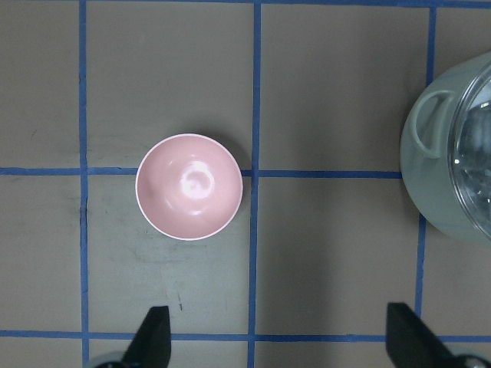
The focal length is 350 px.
Input: Estimate how far the bowl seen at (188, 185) sits to the left or right of the gripper tips. (in centimeters)
Output: Left by 9.5 cm.
Input: As the gripper's camera sees it, which way, up or down, to aim at the bowl?
Output: Up.
Input: Estimate how far from the lens the bowl is. (in centimeters)
Output: 49.5 cm.
